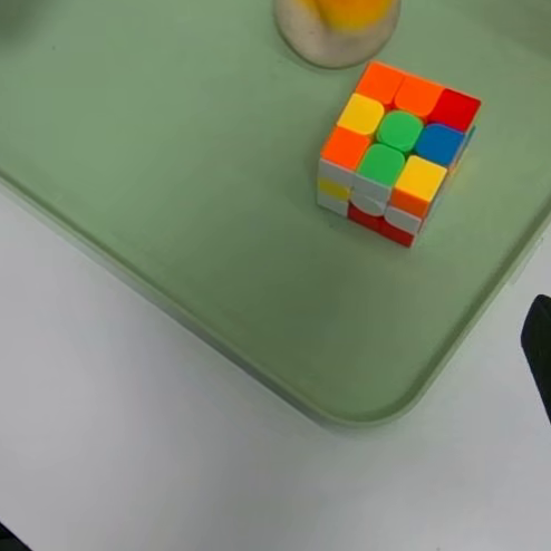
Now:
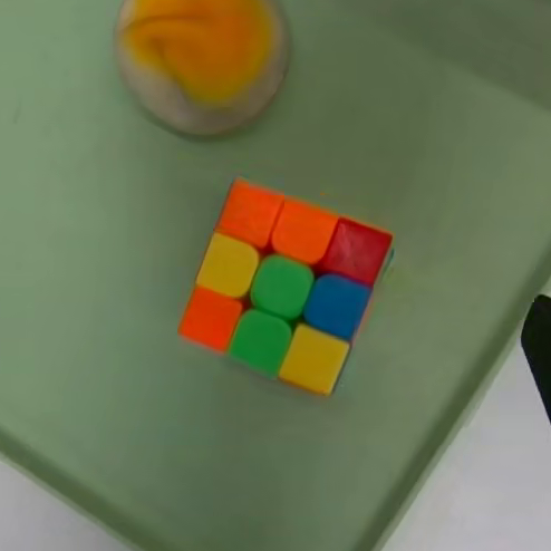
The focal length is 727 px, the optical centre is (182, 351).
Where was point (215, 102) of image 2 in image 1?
[350, 29]
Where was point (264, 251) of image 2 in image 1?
[389, 107]
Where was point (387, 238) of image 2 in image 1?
[477, 103]
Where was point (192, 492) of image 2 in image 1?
[292, 322]
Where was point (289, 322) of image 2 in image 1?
[403, 153]
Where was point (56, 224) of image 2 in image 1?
[205, 121]
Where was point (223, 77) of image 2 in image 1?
[359, 11]
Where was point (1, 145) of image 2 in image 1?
[169, 64]
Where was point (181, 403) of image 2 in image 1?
[290, 254]
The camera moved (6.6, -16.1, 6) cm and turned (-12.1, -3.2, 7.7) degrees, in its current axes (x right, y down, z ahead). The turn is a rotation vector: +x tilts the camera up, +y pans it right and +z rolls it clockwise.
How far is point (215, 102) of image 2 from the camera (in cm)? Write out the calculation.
Same point in image 1: (350, 29)
Lens distortion: small
Corrected for the turn = (350, 29) rotated by (12.1, 3.2, -7.7) degrees = (356, -210)
Parallax in y = -210 - 102 = -312 px
Pixels from centre = -210 - 351 = -561 px
Depth = (focal length * move down - pixels from centre * move ahead) / parallax = (727 * (-16.1) - (-561) * 6) / (-312) = (-11704.7 - (-3366)) / (-312) = -8338.7 / (-312) = 26.7 cm
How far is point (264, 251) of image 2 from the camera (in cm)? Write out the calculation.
Same point in image 1: (389, 107)
Lens distortion: small
Corrected for the turn = (389, 107) rotated by (12.1, 3.2, -7.7) degrees = (408, -119)
Parallax in y = -119 - 251 = -370 px
Pixels from centre = -119 - 351 = -470 px
Depth = (focal length * move down - pixels from centre * move ahead) / parallax = (727 * (-16.1) - (-470) * 6) / (-370) = (-11704.7 - (-2820)) / (-370) = -8884.7 / (-370) = 24.0 cm
